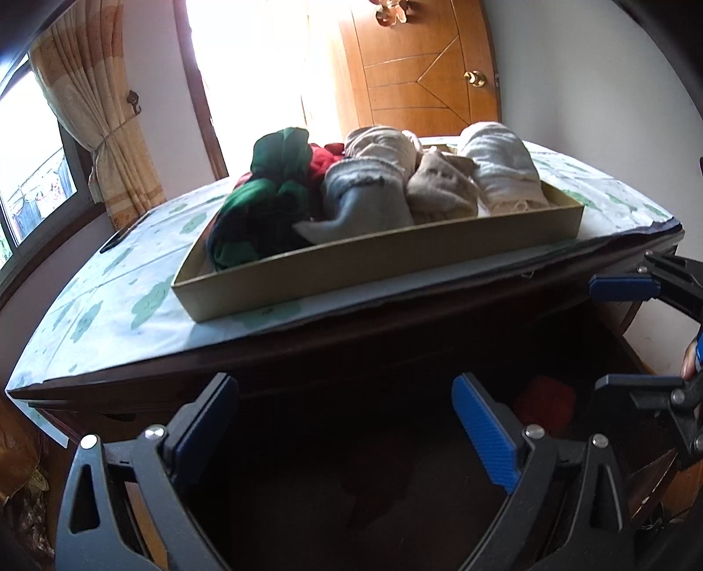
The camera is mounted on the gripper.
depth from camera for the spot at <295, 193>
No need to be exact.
Roughly 17 cm.
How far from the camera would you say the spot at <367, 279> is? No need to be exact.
Roughly 16 cm.
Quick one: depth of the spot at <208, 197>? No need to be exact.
Roughly 45 cm.
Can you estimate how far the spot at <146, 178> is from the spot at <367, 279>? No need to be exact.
Roughly 120 cm.
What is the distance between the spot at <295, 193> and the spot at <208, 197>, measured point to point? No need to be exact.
Roughly 38 cm.
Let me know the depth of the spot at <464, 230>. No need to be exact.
Roughly 14 cm.
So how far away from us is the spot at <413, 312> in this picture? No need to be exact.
Roughly 14 cm.
